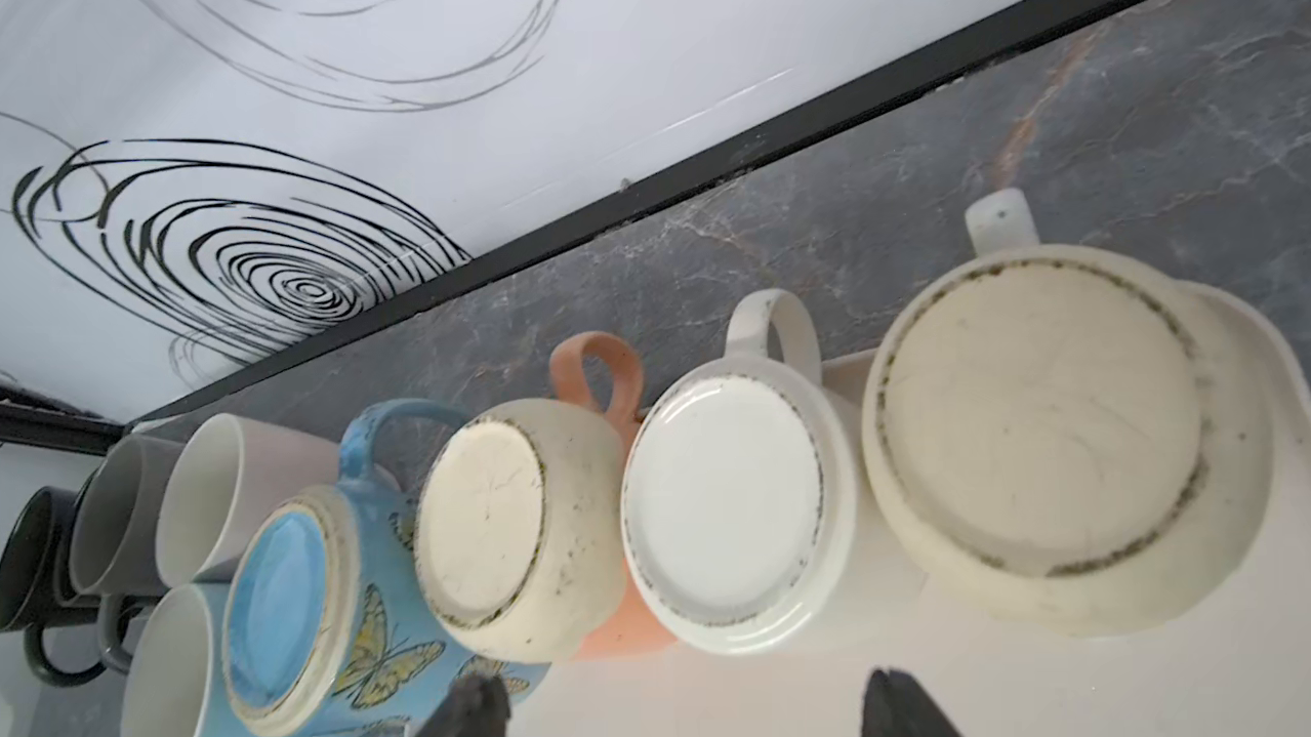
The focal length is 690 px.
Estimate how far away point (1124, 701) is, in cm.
19.9
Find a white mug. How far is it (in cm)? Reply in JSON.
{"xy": [245, 464], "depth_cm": 33.7}
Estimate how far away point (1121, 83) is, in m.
0.26
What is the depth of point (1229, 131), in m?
0.23
